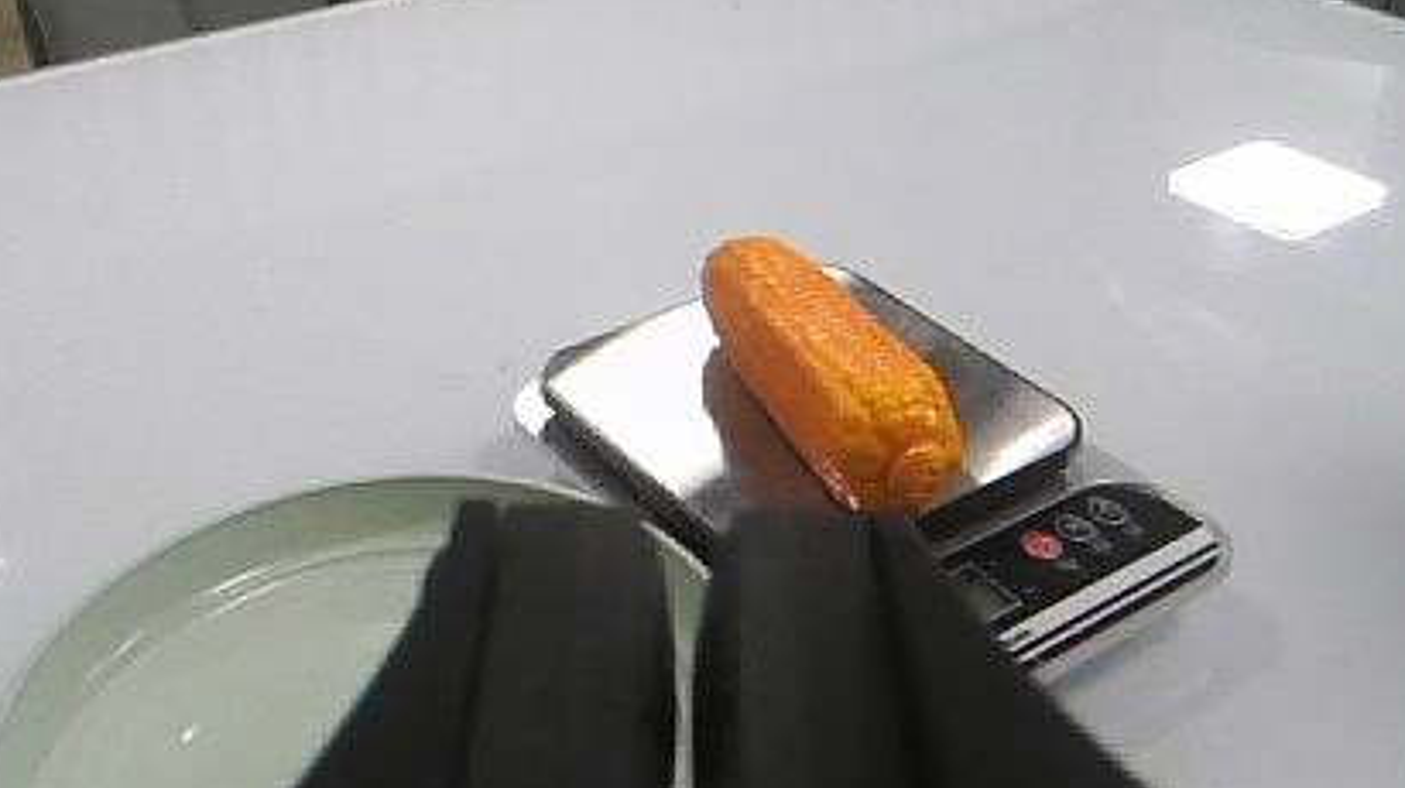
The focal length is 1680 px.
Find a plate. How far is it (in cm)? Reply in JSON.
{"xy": [207, 690], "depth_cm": 46.6}
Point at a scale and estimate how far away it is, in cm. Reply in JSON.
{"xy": [635, 402], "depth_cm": 54.5}
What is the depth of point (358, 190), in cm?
76.4
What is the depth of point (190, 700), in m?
0.463
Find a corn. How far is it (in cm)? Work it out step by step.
Location: (831, 371)
Edges: (773, 427), (882, 318)
Span in the image = sqrt((882 - 773)^2 + (427 - 318)^2) = 154 px
Real span: about 4.7 cm
Distance from the camera = focal length * real span / span in the image = 1680 * 4.7 / 154 = 51.3 cm
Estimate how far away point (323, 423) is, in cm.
60.0
